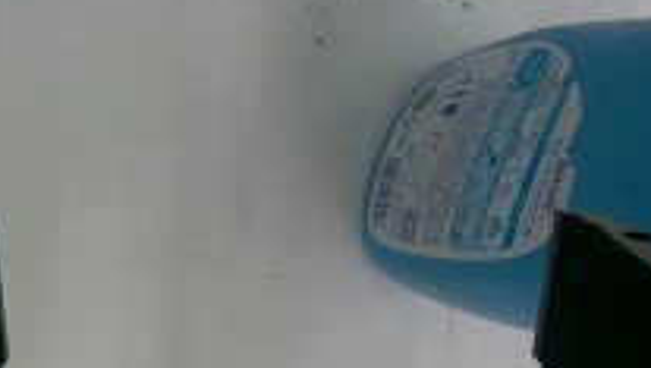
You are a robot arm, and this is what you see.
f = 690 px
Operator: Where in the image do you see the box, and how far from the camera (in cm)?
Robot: not in the image
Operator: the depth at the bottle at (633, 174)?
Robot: around 15.1 cm
